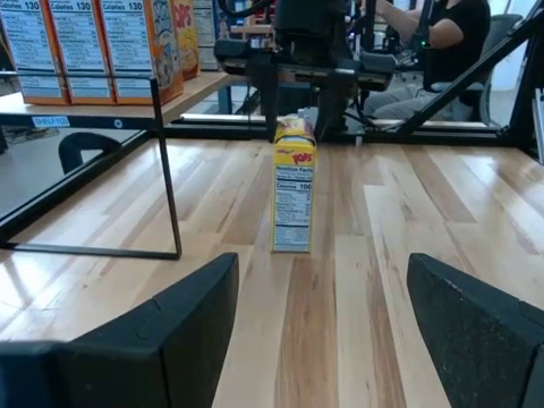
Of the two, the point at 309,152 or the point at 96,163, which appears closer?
the point at 309,152

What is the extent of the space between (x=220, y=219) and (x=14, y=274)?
216 mm

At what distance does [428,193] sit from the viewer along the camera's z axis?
1.683ft

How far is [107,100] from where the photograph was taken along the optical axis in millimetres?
356

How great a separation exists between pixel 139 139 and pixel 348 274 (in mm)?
531

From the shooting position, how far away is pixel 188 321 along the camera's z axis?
0.069 metres

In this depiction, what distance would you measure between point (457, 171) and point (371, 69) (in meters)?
0.317

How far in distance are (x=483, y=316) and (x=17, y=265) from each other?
1.441 ft

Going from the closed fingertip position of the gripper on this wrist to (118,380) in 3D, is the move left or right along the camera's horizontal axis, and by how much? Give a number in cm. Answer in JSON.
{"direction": "left", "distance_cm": 3.7}

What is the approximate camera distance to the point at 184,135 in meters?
0.774

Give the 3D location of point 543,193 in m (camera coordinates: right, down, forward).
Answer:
(0.393, -0.016, 0.504)

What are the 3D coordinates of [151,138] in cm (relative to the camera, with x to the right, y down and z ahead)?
(-24.4, -13.2, 76.3)

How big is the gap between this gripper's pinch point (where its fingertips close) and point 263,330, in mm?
207

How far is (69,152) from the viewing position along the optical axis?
2.098 feet

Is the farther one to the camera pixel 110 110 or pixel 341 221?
pixel 341 221

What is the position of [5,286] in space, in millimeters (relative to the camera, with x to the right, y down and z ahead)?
(-251, 78, 357)

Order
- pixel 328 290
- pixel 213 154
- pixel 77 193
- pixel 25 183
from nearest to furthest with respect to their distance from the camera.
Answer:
1. pixel 328 290
2. pixel 77 193
3. pixel 213 154
4. pixel 25 183

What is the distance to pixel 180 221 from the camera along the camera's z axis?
460 mm

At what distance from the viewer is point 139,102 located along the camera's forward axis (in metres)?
0.354

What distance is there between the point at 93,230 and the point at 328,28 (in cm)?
34.3

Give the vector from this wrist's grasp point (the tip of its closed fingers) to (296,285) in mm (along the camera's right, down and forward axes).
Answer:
(6, 57, 238)

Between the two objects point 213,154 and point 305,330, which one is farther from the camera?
point 213,154

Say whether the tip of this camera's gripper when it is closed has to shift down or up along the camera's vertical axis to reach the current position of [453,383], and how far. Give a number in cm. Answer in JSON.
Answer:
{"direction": "down", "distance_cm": 2.0}

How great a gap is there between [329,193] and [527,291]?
0.269 m

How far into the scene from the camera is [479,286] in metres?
0.079

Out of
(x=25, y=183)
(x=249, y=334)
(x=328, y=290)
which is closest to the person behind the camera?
(x=249, y=334)

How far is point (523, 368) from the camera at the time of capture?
0.058 m
